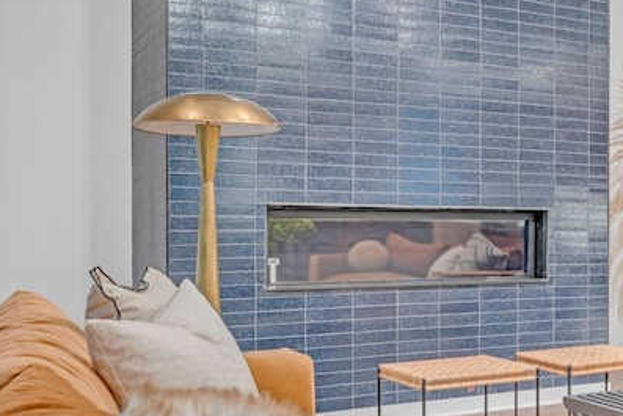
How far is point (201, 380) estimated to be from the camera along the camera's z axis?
174cm

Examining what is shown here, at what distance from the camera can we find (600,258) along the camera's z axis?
15.0ft

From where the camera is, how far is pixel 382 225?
412cm

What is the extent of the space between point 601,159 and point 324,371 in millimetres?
2081

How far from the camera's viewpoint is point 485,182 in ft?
14.0

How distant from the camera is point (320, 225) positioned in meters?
3.99

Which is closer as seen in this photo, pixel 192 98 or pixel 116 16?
pixel 192 98

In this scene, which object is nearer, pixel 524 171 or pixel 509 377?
pixel 509 377

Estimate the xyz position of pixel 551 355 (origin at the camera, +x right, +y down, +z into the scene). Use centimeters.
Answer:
(97, 59, 318)

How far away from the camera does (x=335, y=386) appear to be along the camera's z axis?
12.8 ft

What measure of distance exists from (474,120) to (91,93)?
1.92 metres

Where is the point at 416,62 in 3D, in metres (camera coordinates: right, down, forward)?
(0.54, -0.74, 4.15)

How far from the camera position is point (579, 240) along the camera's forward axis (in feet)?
14.8

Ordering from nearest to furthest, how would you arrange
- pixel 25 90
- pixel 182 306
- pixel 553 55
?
pixel 182 306 < pixel 25 90 < pixel 553 55

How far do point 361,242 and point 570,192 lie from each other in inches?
51.5

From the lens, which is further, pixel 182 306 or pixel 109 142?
pixel 109 142

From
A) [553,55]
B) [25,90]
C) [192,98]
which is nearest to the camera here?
[192,98]

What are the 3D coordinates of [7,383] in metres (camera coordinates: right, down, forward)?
(-0.38, 0.22, 1.06)

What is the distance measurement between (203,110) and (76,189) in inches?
57.8

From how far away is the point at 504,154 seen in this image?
4.33 meters

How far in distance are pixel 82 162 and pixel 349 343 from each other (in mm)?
1511

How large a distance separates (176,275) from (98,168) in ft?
2.36

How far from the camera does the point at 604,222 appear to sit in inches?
181
